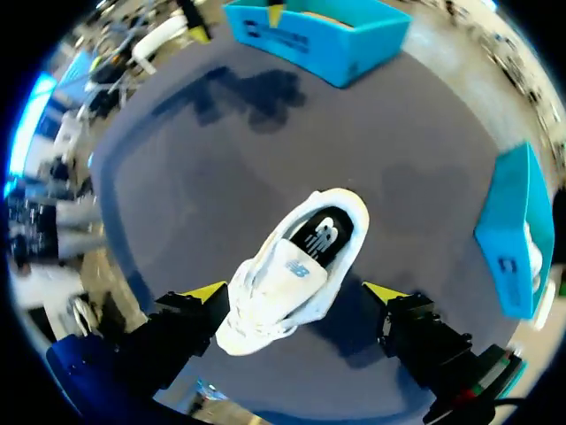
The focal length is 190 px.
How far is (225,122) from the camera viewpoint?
0.997ft

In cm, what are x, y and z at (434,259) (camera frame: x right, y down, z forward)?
(25.0, 7.5, 26.1)

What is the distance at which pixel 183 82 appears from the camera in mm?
328

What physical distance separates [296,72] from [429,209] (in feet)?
1.241

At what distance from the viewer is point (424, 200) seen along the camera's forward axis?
0.271 metres

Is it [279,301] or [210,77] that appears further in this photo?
[210,77]

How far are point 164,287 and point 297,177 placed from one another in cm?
32.8

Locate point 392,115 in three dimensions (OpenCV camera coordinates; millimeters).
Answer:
(188, -199, 288)

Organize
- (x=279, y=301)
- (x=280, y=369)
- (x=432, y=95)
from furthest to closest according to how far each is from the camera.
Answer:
(x=432, y=95) → (x=280, y=369) → (x=279, y=301)

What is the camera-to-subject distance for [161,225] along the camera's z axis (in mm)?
294

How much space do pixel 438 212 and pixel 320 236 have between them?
0.239m

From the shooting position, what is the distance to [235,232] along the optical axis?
0.284 meters

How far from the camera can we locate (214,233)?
28.6 cm

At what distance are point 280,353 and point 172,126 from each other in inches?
20.18

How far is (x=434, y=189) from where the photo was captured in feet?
0.889

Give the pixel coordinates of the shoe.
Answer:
[292,279]

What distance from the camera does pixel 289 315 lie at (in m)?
0.178

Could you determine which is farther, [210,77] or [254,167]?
[210,77]
